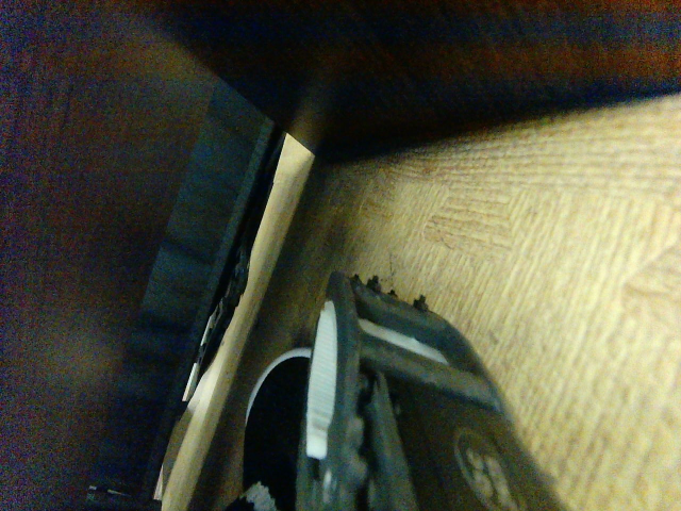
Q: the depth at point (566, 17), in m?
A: 0.053
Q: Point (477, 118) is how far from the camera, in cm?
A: 9.0
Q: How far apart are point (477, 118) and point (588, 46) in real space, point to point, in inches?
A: 1.4
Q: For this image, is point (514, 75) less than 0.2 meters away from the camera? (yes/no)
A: Yes
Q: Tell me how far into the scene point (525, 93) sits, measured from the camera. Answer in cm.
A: 7.3
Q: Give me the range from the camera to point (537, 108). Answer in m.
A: 0.074
